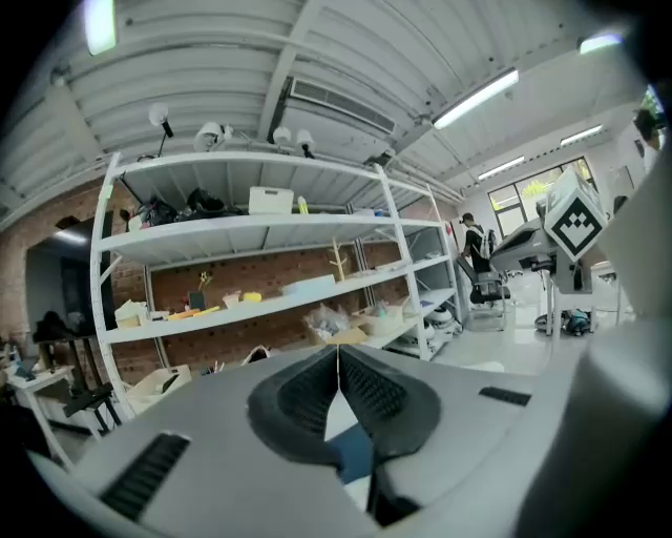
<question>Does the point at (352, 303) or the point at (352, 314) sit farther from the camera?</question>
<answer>The point at (352, 303)</answer>
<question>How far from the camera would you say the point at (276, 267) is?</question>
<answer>Roughly 4.3 ft</answer>
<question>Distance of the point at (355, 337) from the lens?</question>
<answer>Roughly 2.7 ft</answer>
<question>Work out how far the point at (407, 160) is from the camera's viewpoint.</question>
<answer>Roughly 8.0 ft</answer>
